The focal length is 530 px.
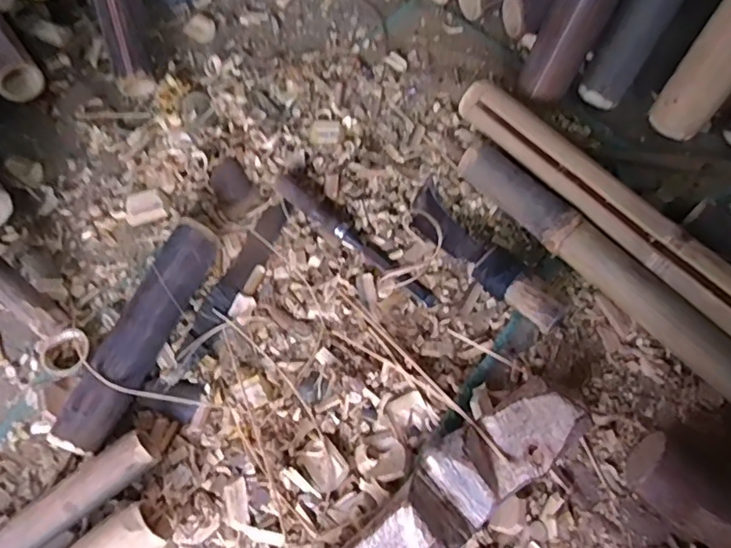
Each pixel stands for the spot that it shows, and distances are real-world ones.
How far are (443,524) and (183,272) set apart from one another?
385mm

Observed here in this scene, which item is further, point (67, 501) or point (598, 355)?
point (598, 355)

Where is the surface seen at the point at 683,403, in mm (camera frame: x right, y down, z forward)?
(349, 142, 564)

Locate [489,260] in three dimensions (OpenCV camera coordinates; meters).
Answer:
(0.142, -0.016, 0.597)

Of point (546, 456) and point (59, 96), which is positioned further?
point (59, 96)

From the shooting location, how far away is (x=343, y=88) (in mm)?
724

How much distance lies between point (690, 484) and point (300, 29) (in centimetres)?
75.5

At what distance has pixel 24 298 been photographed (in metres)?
0.616

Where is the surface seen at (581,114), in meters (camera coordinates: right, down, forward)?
(0.289, -0.213, 0.693)

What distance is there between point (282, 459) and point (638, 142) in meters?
0.593

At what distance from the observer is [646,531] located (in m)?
0.520

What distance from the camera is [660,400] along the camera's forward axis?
0.569 m

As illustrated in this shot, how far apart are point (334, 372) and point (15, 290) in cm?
37.7

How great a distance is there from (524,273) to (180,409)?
411mm

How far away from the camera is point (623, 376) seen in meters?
0.583

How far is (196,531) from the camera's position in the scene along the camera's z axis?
547mm

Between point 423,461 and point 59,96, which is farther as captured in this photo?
point 59,96

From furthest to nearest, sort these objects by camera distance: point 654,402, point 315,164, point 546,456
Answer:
point 315,164 > point 654,402 > point 546,456

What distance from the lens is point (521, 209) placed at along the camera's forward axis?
61.4 centimetres

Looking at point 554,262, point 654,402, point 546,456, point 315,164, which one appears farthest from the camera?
point 315,164

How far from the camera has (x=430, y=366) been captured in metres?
0.598

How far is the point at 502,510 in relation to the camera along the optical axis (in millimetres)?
532

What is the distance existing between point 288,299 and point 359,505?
0.790 ft
